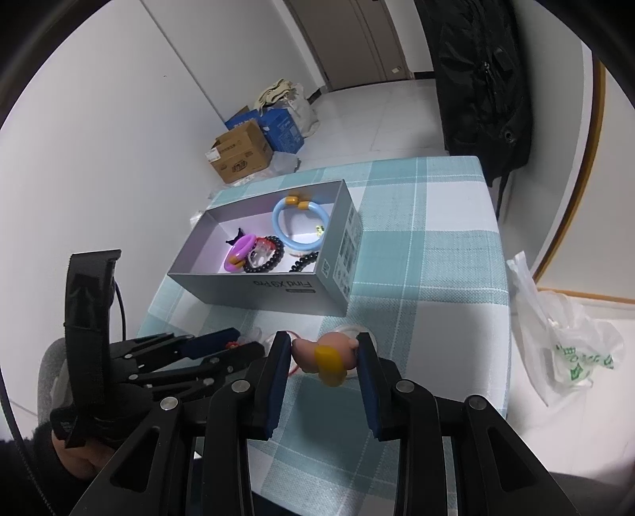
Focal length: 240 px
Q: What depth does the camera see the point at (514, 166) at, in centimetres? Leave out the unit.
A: 32.4
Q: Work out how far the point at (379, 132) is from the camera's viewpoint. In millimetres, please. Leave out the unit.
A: 1161
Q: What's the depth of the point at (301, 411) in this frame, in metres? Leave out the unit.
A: 0.161
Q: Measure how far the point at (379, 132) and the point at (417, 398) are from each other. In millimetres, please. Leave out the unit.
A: 1397
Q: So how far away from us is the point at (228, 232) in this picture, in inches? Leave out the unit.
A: 11.6
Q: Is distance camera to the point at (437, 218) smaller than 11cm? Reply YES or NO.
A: NO.
